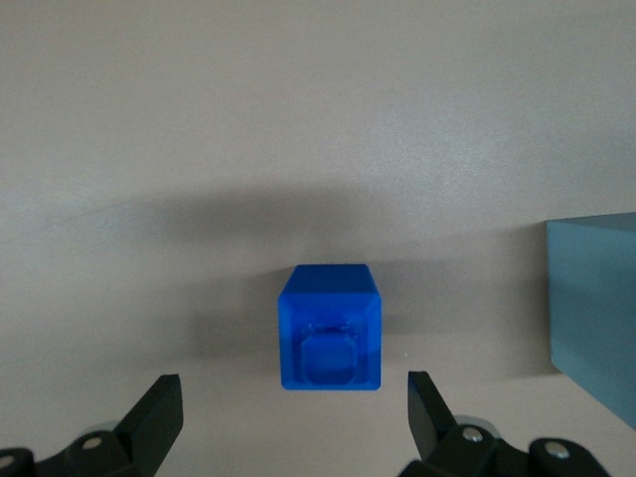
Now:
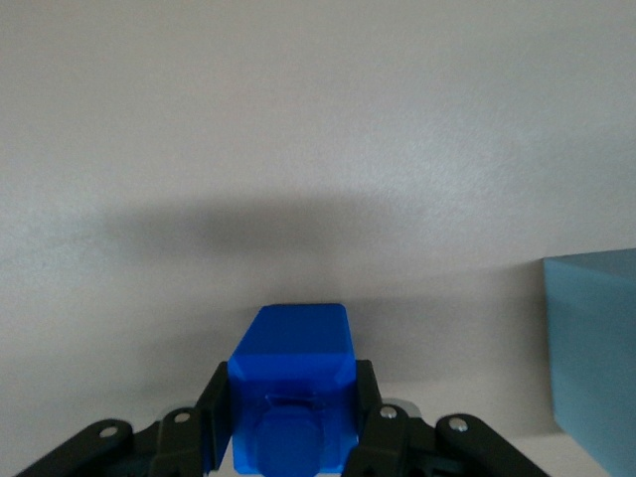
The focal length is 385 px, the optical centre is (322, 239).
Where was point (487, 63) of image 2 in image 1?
[502, 45]
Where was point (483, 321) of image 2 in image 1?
[492, 275]
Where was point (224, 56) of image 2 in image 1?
[268, 37]
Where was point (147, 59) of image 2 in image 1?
[200, 40]
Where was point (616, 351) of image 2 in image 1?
[603, 290]
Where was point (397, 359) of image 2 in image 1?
[416, 307]
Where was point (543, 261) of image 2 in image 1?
[546, 223]
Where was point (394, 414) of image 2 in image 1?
on the gripper
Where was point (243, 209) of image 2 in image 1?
[284, 174]
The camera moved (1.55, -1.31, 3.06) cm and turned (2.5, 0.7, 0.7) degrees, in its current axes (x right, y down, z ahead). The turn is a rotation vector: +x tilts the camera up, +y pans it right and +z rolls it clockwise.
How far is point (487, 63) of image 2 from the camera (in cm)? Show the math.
Same point in image 1: (502, 45)
Lens distortion: small
Corrected for the turn = (502, 45) rotated by (-2.5, -0.7, -0.7) degrees = (490, 65)
Shift in x = 490 - 487 = 3 px, too small to triangulate
Depth by eye ≈ 19.6 cm
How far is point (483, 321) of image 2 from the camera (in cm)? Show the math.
Same point in image 1: (492, 275)
Lens distortion: small
Corrected for the turn = (492, 275) rotated by (-2.5, -0.7, -0.7) degrees = (488, 290)
Shift in y = 290 - 321 = -31 px
Pixels from centre = 290 - 239 = 51 px
Depth = (focal length · move down - pixels from centre · move ahead) / shift = (385 · (-1.31) - 51 · 3.06) / (-31) = (-504.35 - 156.06) / (-31) = -660.41 / (-31) = 21.3 cm
